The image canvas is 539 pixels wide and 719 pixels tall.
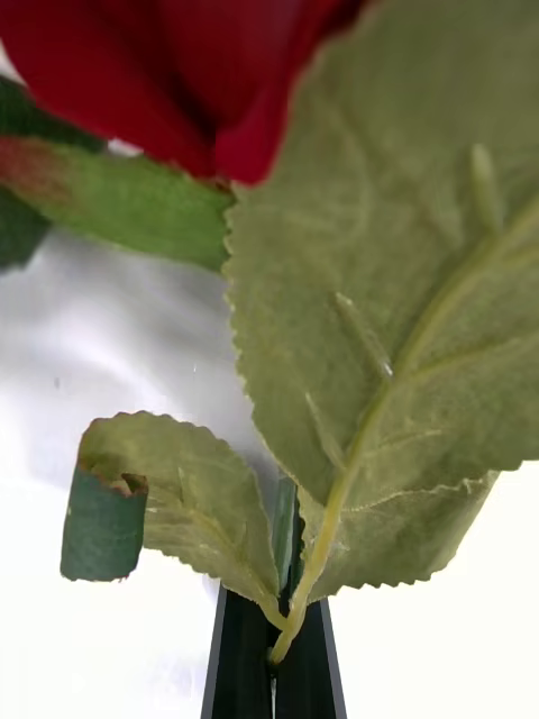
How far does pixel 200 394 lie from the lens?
0.082 m

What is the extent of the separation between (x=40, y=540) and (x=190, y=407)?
44 millimetres

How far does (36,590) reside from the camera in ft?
0.308

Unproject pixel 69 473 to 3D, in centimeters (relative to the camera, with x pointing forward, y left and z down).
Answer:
(8.7, 3.8, 2.2)

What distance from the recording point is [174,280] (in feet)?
0.250

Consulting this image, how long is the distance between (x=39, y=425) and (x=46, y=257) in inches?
1.24

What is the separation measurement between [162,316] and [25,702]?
100 millimetres

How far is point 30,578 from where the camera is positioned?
9.3cm

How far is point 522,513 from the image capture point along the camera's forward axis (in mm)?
89

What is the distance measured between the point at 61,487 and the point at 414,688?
9.3cm

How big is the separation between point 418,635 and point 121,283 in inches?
3.87

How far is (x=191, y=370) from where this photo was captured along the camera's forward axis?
0.081 meters

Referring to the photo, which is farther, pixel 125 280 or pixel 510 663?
pixel 510 663

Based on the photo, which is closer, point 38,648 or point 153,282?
point 153,282

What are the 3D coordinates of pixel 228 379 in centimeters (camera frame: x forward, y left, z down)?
(8.2, 0.6, 0.3)

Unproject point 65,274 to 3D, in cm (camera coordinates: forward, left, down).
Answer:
(7.6, 3.4, -1.5)

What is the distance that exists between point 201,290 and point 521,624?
3.97 inches

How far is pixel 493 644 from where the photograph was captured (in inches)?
3.91

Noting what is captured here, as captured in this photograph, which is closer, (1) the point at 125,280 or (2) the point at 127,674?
(1) the point at 125,280

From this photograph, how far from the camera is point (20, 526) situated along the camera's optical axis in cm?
8.9

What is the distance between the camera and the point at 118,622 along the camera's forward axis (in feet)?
0.318
